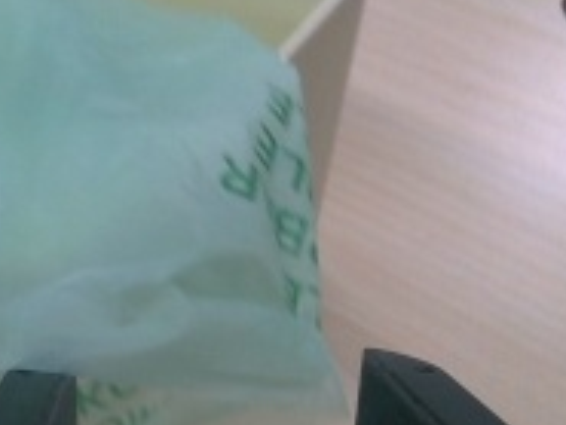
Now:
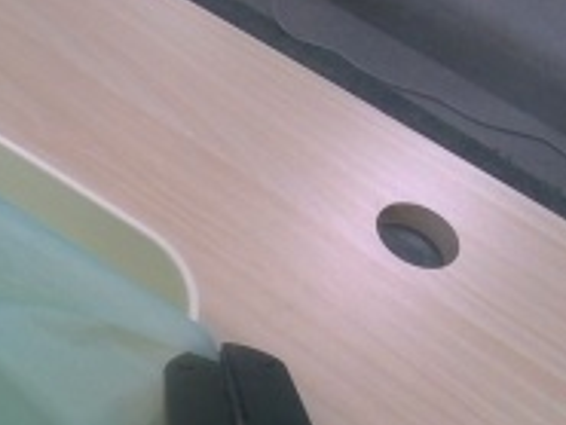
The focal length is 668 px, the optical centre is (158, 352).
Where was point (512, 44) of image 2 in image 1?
out of view
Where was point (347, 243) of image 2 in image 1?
[529, 25]
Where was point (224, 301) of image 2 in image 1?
[400, 89]
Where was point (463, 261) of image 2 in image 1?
out of view
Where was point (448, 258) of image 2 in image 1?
out of view
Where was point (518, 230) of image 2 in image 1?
out of view
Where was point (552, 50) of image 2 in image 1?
out of view
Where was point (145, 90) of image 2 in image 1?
out of view
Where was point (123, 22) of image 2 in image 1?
out of view
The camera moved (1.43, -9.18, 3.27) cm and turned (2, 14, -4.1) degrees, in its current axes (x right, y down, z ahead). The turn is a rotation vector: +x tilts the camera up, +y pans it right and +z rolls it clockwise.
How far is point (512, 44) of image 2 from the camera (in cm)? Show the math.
In image 1: out of view, so can't triangulate
Depth ≈ 178.9 cm
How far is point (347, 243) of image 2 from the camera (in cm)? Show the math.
In image 1: (529, 25)
Lens distortion: small
Corrected for the turn = (529, 25) rotated by (-2, -14, 4.1) degrees = (352, 102)
Parallax in y = 102 - 243 = -141 px
Pixels from centre = 102 - 352 = -250 px
Depth = (focal length · move down - pixels from centre · move ahead) / parallax = (668 · (-9.18) - (-250) · 3.27) / (-141) = (-6132.24 - (-817.5)) / (-141) = -5314.74 / (-141) = 37.7 cm
